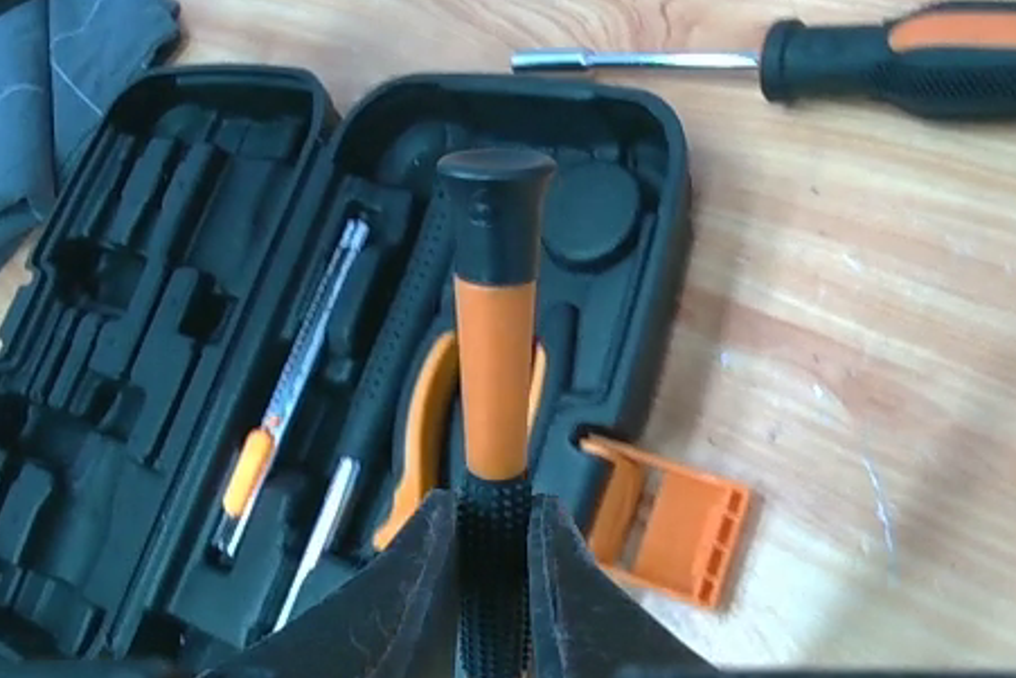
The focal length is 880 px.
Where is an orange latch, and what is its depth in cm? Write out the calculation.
Position in the image: (688, 543)
Edge pixels: (599, 504), (738, 551)
Size in pixels = √((738 - 599)² + (551 - 504)²) = 147 px
Actual size ≈ 4.0 cm
Distance from the camera = focal length × actual size / size in pixels = 880 × 4.0 / 147 = 23.9 cm
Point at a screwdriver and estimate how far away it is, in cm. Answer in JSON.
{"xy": [963, 57], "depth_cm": 23.1}
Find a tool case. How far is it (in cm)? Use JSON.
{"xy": [61, 530], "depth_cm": 35.2}
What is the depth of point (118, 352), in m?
0.355
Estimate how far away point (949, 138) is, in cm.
25.4
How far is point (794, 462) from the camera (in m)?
0.246
